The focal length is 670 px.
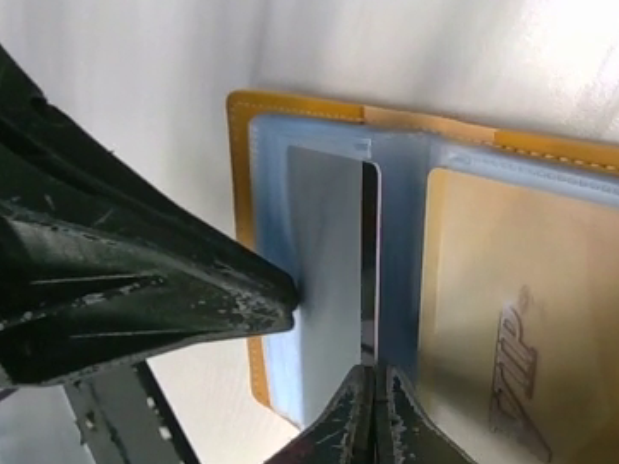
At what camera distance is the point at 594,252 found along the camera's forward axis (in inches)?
4.19

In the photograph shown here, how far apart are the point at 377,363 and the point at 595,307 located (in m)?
0.058

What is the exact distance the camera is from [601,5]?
111 mm

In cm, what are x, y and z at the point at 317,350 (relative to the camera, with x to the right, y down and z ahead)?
(0.2, 3.2, 18.2)

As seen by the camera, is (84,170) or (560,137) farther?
(84,170)

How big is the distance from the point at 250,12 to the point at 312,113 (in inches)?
1.84

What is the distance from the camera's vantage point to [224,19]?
0.221 meters

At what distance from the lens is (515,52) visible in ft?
0.416

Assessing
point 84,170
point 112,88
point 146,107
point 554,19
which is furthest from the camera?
point 112,88

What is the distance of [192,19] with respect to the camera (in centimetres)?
24.1

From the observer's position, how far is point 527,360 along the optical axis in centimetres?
12.0

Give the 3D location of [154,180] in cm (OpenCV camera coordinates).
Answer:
(-6.3, -2.1, 29.0)

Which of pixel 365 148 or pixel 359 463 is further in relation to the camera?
pixel 365 148

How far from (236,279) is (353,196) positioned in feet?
0.138

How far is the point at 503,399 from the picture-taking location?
4.96 inches

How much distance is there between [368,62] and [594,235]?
7.8 cm

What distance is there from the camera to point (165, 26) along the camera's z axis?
0.854 ft

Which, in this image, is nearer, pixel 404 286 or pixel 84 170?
pixel 404 286

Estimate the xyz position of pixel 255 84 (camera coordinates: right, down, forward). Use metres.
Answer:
(-0.016, -0.044, 0.210)

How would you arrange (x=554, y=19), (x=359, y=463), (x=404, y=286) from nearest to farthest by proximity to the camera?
(x=359, y=463) → (x=554, y=19) → (x=404, y=286)

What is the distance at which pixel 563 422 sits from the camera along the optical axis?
11.4 cm

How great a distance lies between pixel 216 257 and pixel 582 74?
102mm

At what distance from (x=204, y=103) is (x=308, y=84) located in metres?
0.065
